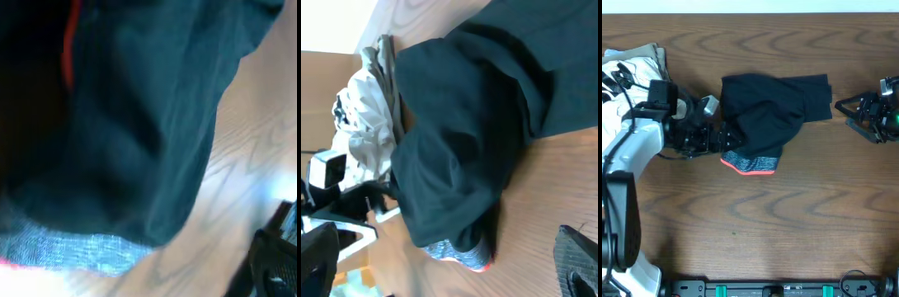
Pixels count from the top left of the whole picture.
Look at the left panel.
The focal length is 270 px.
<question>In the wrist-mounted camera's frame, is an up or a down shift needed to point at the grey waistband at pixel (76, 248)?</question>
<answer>down</answer>
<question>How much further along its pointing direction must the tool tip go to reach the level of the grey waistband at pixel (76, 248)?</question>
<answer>0.6 inches</answer>
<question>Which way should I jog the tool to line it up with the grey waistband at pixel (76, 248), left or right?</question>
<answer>left</answer>
